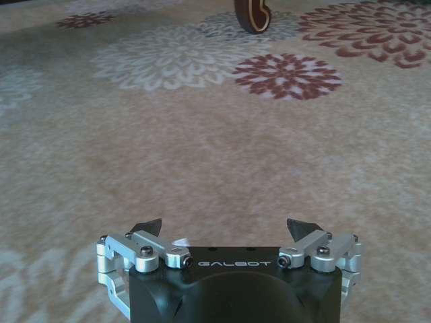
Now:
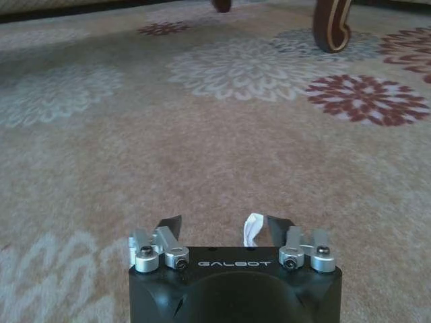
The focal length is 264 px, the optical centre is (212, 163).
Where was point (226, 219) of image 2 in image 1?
[160, 210]
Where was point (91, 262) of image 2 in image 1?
[18, 281]
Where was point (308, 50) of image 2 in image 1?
[234, 32]
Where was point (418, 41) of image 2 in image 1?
[331, 18]
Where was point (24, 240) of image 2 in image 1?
out of view
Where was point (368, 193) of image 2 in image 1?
[290, 164]
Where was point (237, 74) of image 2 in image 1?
[165, 63]
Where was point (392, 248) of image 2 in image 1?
[311, 211]
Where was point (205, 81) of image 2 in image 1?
[132, 74]
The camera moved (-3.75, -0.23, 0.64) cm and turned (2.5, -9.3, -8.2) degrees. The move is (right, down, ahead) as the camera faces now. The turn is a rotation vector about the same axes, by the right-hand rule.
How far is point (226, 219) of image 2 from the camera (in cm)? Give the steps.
Match in image 1: (160, 210)
Lens distortion: small
With the camera's turn undone = (160, 210) rotated by (-2.5, 9.3, 8.2) degrees = (196, 216)
Parallax in x = 196 − 226 = -30 px
Pixels from centre = 196 − 212 = -16 px
Depth = (focal length × move right − pixels from centre × move ahead) ÷ parallax = (264 × (-3.75) − (-16) × 0.64) ÷ (-30) = (-990 − (-10.24)) ÷ (-30) = -979.76 ÷ (-30) = 32.7 cm
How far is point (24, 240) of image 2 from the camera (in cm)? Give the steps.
Match in image 1: out of view, so can't triangulate
Depth by eye ≈ 30.9 cm
